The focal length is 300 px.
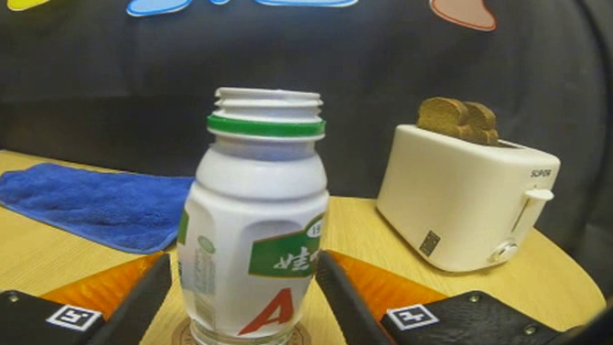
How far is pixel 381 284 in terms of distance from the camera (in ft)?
0.375

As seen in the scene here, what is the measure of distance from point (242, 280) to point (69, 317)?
0.209ft

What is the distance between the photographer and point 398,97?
17.73 inches

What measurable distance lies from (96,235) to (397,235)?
0.340 meters

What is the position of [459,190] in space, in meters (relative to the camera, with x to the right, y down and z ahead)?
(0.143, 0.018, 0.251)

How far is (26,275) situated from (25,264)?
2.0cm

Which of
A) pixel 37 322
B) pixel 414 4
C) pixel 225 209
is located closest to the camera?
pixel 37 322

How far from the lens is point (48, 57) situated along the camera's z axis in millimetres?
400

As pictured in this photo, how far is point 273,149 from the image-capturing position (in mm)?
99

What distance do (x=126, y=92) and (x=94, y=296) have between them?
0.478 m

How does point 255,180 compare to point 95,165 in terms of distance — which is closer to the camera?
point 255,180

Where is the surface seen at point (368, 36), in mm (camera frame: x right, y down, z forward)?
(110, -233, 421)

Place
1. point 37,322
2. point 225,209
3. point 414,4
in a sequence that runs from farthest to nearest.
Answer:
point 414,4, point 225,209, point 37,322

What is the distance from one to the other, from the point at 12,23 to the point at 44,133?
1.072 feet

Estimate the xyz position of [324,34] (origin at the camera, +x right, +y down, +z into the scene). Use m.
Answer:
(0.041, -0.235, 0.419)

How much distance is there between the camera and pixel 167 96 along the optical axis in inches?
17.50

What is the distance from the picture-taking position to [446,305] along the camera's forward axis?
0.089 metres

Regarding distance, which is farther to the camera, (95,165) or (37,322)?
(95,165)

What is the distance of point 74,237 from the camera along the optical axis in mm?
227

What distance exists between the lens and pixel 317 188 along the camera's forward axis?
0.110m

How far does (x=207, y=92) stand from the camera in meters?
0.443

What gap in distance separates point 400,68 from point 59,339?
1.653 ft

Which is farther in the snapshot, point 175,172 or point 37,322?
point 175,172
